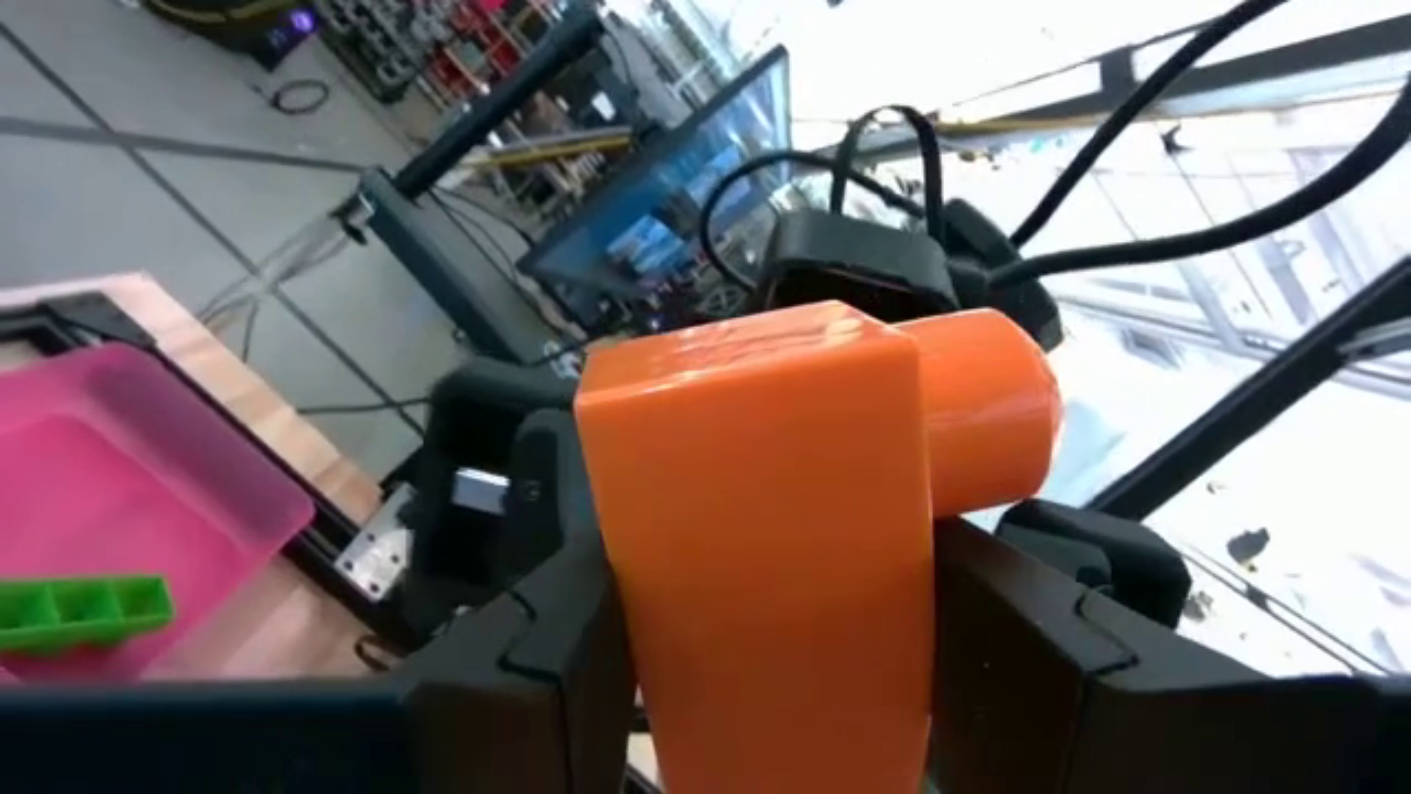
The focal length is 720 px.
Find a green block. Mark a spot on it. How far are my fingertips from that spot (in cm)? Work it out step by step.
Where the fingertips would meet: pixel (777, 528), depth ~ 11.0 cm
Green block: pixel (78, 607), depth ~ 40.3 cm
Ahead = object depth - fingertip depth = 40.3 - 11.0 = 29.3 cm
Right of the fingertips ~ -37.1 cm
Down from the fingertips ~ 9.7 cm
Total distance = sqrt(ahead**2 + right**2 + down**2) = sqrt(29.3**2 + (-37.1)**2 + 9.7**2) = 48.3 cm
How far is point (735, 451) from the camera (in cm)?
8.0
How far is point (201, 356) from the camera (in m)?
0.671
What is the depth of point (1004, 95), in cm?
351.8
